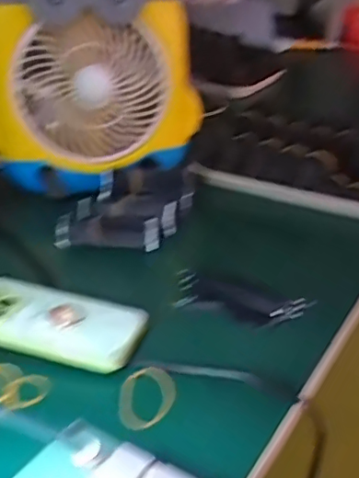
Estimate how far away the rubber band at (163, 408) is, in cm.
42.6
